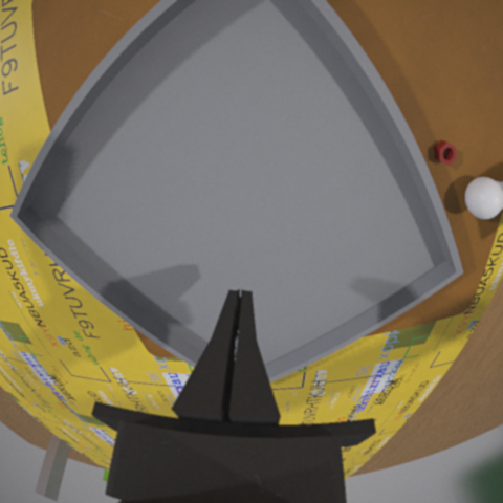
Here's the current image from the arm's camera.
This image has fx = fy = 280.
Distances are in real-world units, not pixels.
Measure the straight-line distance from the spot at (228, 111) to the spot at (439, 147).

4.7 inches

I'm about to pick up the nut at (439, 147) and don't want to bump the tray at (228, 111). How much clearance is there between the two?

0.6 inches

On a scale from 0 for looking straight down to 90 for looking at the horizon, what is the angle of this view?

32°

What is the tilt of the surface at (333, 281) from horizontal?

0°

